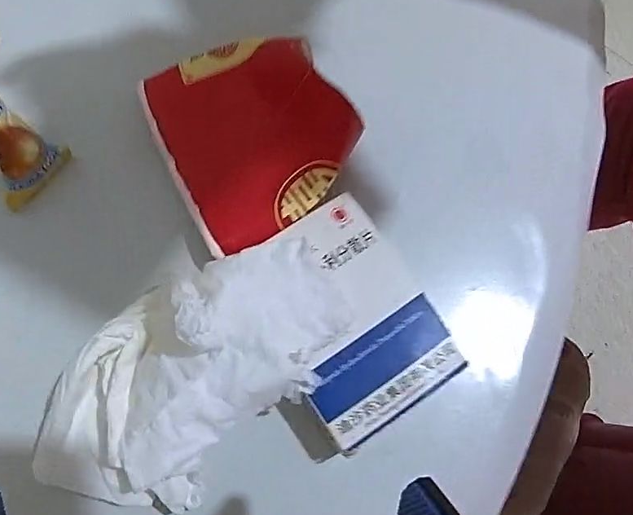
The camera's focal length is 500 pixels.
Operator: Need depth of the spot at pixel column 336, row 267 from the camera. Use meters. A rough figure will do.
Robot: 0.19m
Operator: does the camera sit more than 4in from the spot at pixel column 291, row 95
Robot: Yes
